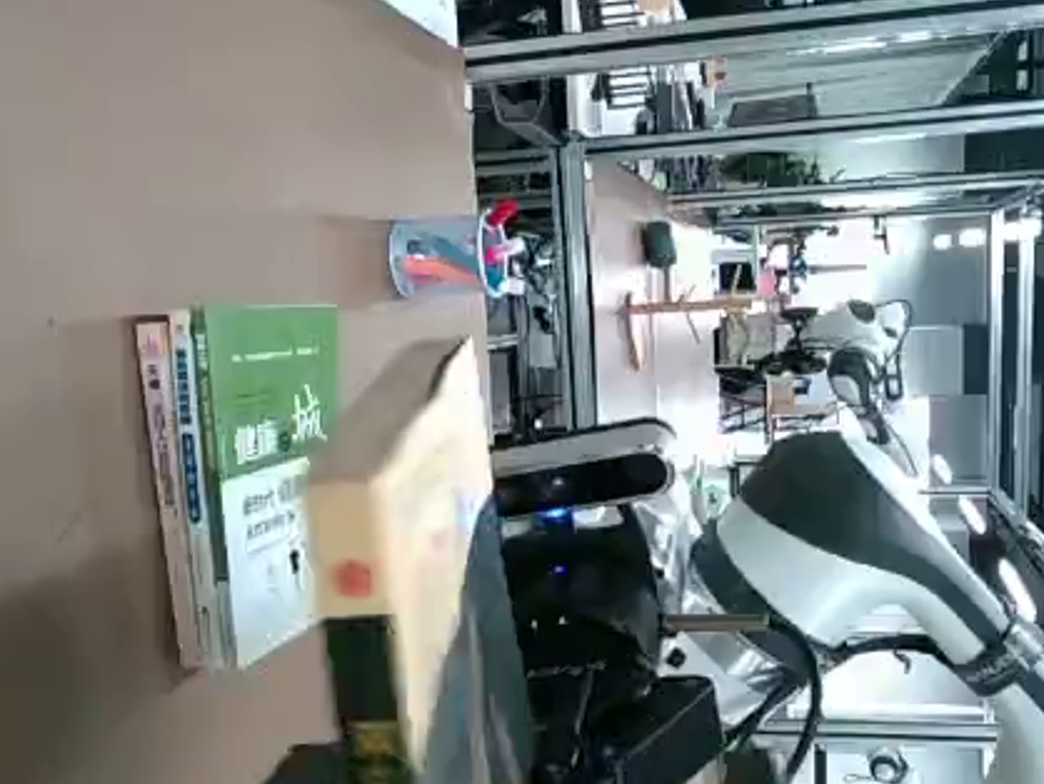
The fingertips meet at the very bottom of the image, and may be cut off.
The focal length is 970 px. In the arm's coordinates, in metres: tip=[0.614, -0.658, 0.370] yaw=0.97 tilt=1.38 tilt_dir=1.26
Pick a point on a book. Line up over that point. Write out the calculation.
Book: pixel (440, 682)
Going straight down, the gripper lands at: (471, 779)
Error right in the image ≈ -0.020 m
Error up in the image ≈ 0.017 m
Image right, in the arm's axes = (cos(yaw), sin(yaw)) = (cos(0.97), sin(0.97)) = (0.565, 0.825)
Image up, in the arm's axes = (-sin(yaw), cos(yaw)) = (-0.825, 0.565)
Move = error right × image right + error up × image up = -0.020 × (0.565, 0.825) + 0.017 × (-0.825, 0.565) = (-0.025, -0.007) m
Target = tip + move = (0.614, -0.658) + (-0.025, -0.007) = (0.589, -0.665) m
Length of the move = √((-0.025)² + (-0.007)²) = 0.026 m
Already lined up (within 0.02 m)? 0.026 ≥ 0.02, so no
